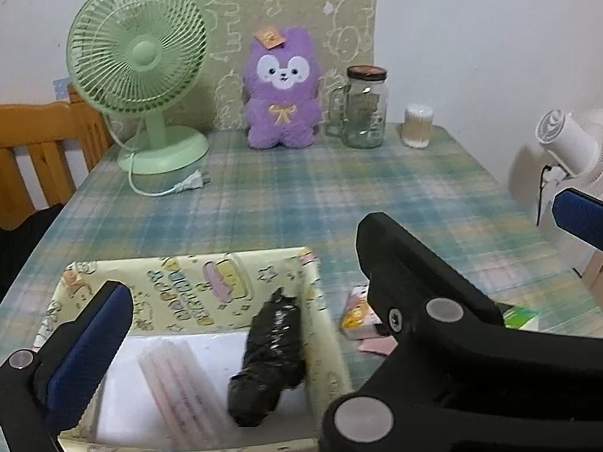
If the yellow cartoon-print box at <207, 291> were knocked straight sideways toward the farther of the photo's left and right edges, which edge would it head for, left or right? right
Which side of the frame, left or right, would you cut away to lose the green desk fan at <139, 39> while keeping the purple plush at <280, 77>? left
To find the green desk fan at <139, 39> in the image after spotting the purple plush at <280, 77>, should I look left or right? left
